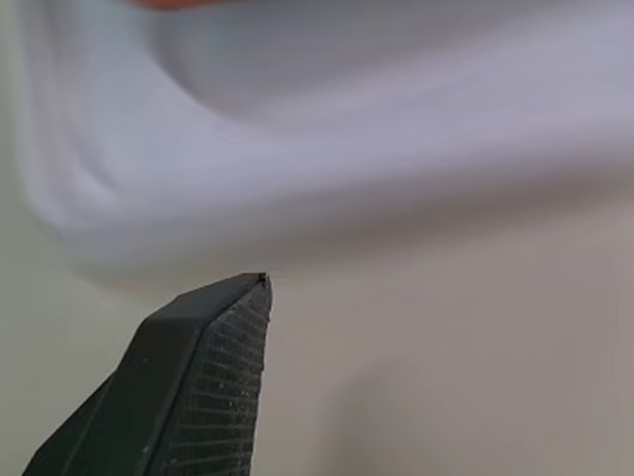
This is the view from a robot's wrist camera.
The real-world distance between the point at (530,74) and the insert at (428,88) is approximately 2.6 centimetres.
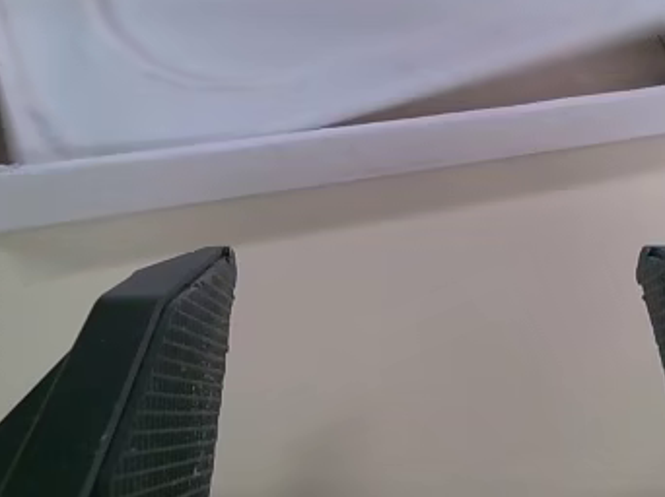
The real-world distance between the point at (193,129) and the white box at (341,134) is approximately 3.2 centimetres.
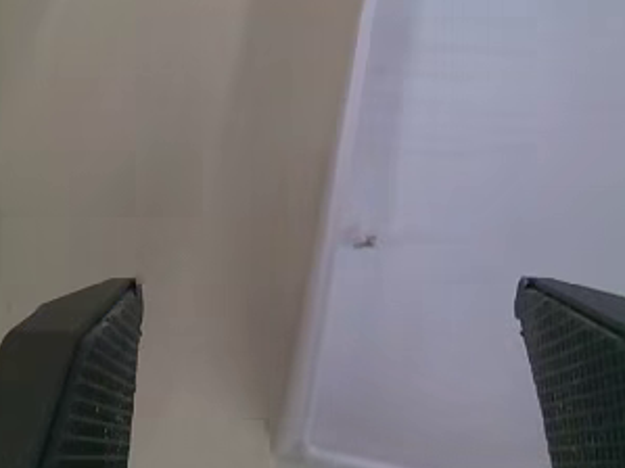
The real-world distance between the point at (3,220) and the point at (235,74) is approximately 5.5 centimetres.
